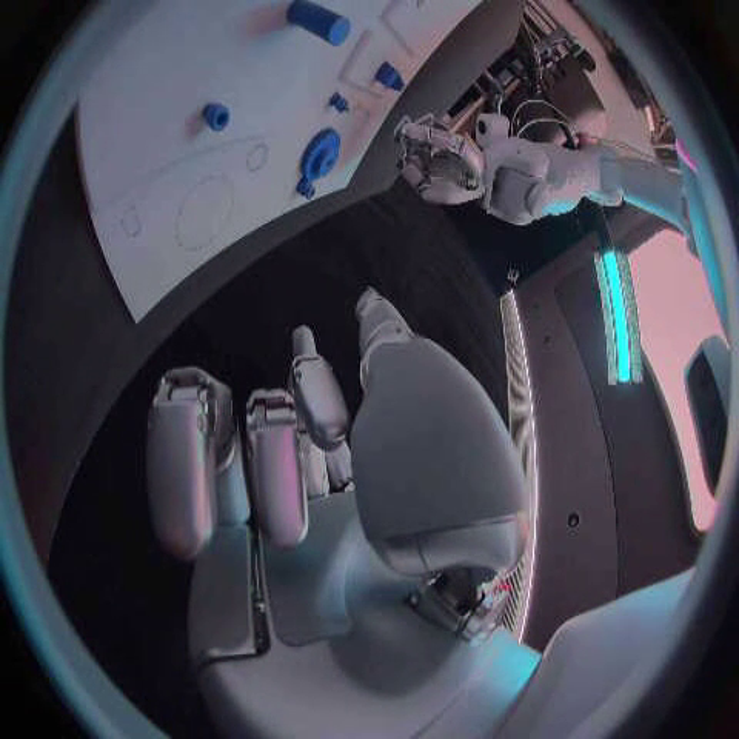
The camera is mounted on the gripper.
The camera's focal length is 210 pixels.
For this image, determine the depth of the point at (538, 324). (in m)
2.096 m.
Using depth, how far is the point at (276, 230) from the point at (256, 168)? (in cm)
14.6 cm.
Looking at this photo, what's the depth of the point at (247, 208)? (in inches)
7.2 in.
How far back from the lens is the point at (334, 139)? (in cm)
19.4 cm.
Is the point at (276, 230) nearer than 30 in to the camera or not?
Yes.
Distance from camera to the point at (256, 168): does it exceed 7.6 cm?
Yes.
